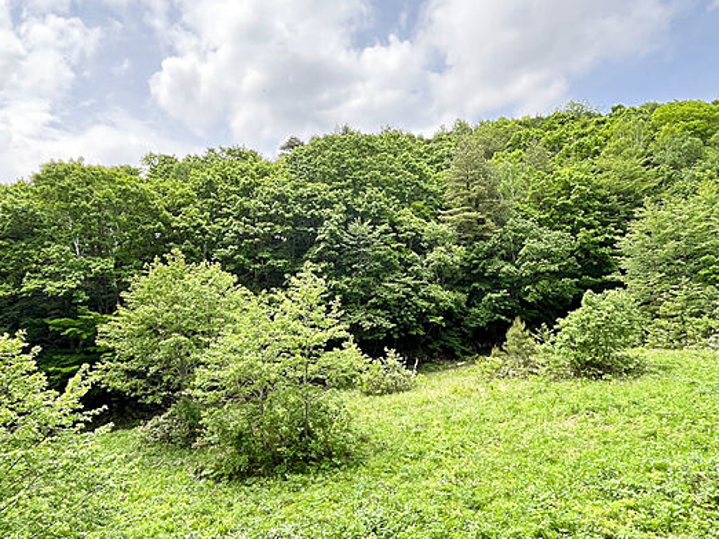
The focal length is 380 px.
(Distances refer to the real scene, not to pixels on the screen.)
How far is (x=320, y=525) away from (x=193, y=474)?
13.7ft

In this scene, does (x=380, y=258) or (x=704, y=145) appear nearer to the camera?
(x=380, y=258)

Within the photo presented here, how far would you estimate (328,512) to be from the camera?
19.0 feet

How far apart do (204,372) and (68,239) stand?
15234 mm

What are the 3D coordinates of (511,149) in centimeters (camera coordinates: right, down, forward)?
(1655, -1325, 4251)

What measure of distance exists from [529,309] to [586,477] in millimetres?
19463

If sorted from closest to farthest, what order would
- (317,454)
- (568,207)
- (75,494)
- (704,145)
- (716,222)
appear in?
(75,494) < (317,454) < (716,222) < (568,207) < (704,145)

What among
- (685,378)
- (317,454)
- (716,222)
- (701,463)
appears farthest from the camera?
(716,222)

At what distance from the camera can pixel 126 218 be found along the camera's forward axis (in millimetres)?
19322

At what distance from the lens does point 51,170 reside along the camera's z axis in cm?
1892

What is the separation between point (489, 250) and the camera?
23.3 meters

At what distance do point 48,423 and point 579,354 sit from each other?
445 inches

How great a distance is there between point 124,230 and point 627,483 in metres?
22.3

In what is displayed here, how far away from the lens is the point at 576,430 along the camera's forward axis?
7.41 m

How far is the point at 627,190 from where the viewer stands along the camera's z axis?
26238 mm

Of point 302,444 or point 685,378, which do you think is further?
point 685,378

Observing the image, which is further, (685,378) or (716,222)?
(716,222)

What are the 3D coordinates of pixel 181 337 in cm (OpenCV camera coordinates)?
(-475, 178, 972)

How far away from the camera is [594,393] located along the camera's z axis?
895 cm

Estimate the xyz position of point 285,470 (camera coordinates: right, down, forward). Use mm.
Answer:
(-1479, 3953, 7409)

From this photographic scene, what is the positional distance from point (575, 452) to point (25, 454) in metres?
7.74

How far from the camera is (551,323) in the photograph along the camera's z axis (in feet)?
78.8

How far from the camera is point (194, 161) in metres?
28.2
